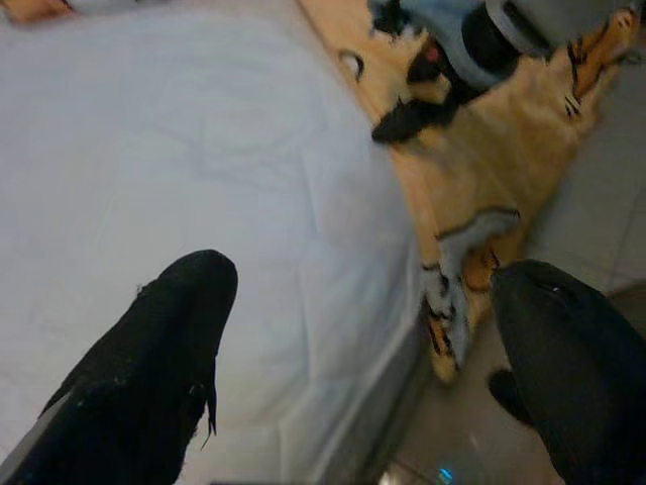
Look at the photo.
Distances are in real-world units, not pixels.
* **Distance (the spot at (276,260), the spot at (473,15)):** 22.1 cm
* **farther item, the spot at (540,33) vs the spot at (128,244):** the spot at (128,244)
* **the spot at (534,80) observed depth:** 46.4 cm
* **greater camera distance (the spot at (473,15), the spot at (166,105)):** the spot at (166,105)
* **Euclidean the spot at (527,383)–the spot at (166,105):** 46.4 cm
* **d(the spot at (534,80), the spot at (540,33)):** 25.9 cm
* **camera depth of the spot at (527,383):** 8.5 cm
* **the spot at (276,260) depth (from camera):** 33.9 cm
